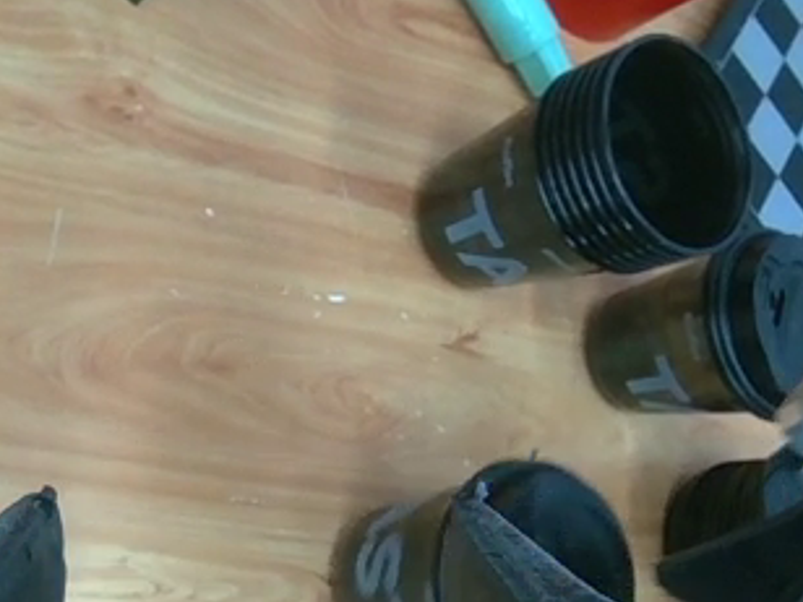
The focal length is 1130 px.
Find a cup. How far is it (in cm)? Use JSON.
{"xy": [598, 183], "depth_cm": 42.3}
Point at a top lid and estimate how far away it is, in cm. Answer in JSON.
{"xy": [775, 298], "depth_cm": 50.3}
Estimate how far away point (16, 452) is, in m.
0.415
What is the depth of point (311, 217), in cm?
50.2
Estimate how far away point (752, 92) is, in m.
0.660
